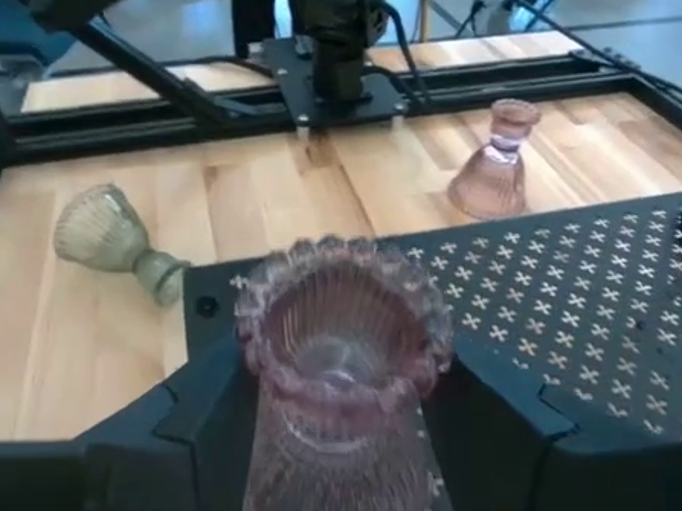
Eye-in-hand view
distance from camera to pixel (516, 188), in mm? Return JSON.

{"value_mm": 454}

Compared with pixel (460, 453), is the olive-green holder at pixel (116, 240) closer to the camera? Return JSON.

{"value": false}

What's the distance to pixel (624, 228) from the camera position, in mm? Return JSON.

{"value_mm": 249}

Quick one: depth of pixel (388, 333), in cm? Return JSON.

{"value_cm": 9.7}

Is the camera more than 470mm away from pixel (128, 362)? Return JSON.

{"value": false}

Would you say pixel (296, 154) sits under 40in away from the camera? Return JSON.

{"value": true}

